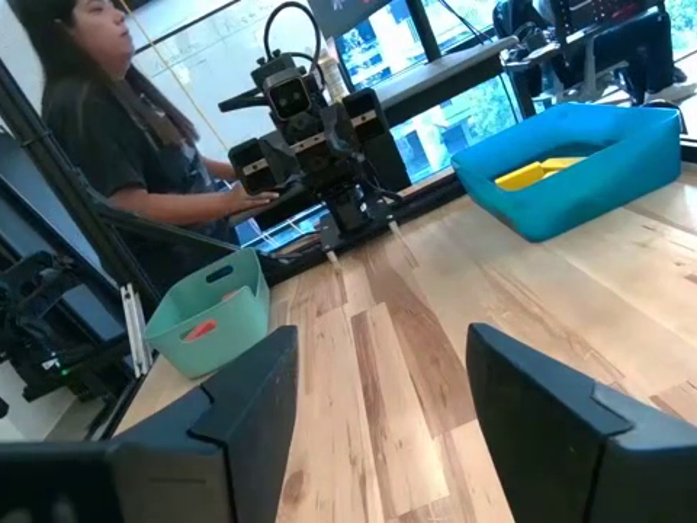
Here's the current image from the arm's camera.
Taking depth into account, what's the distance between the point at (154, 53) and the point at (536, 32)?
=> A straight line from the point at (154, 53) to the point at (536, 32) would be 2305 millimetres long.
How much is the distance from the point at (206, 273) to the point at (501, 401)?
=> Straight-line distance, the point at (206, 273) to the point at (501, 401): 694 millimetres.
I'm trying to figure out if the point at (154, 53) or the point at (542, 124) is closer to the camera. Which?
=> Out of the point at (154, 53) and the point at (542, 124), closest to the camera is the point at (542, 124).
Taking depth into account, what's the distance between the point at (414, 102) and the point at (269, 96)?
=> Straight-line distance, the point at (414, 102) to the point at (269, 96): 621 millimetres.
